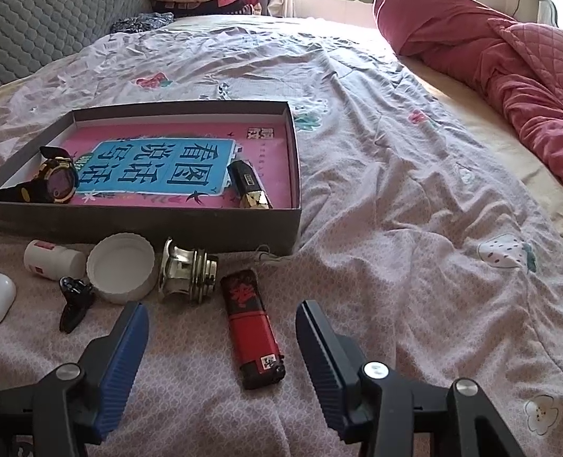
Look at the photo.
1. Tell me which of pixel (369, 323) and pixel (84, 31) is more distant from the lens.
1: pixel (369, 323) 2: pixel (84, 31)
2: pixel (84, 31)
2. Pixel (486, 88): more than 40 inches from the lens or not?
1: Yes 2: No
2: No
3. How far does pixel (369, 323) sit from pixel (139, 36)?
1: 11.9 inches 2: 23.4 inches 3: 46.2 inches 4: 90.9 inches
3: 46.2 inches
